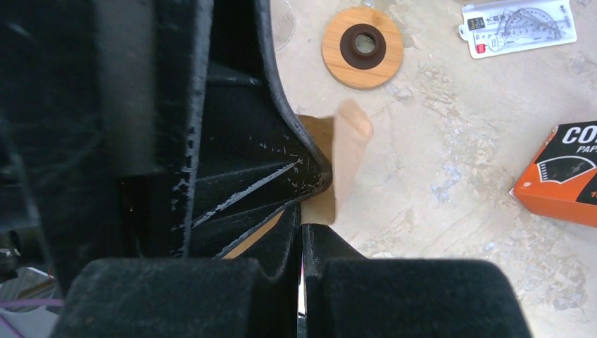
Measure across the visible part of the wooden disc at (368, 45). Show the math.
True size ≈ 12.0 cm
Edges: (323, 60), (400, 35)
Apparent size = √((400 - 323)² + (60 - 35)²) = 81 px
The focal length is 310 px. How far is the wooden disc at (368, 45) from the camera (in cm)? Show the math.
Distance = focal length · true size / apparent size = 310 · 12.0 / 81 = 45.9 cm
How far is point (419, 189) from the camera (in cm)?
45.7
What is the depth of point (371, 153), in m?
0.454
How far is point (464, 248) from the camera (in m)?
0.460
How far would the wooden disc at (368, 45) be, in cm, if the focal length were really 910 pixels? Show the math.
Distance = focal length · true size / apparent size = 910 · 12.0 / 81 = 134.8 cm
